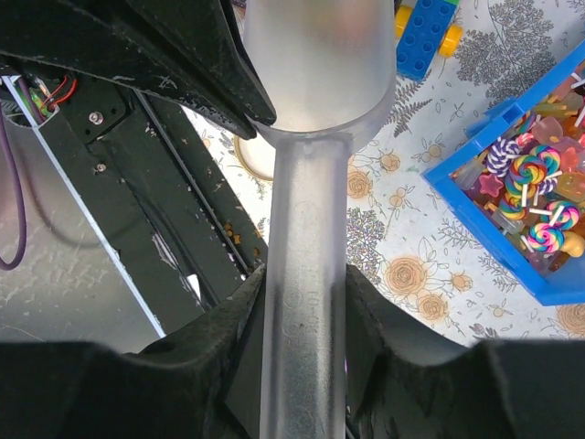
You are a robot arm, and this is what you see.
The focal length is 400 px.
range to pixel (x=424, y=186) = 388mm
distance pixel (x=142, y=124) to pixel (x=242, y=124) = 347mm
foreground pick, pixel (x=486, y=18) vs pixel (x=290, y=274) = pixel (x=290, y=274)
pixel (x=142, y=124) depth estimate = 443mm
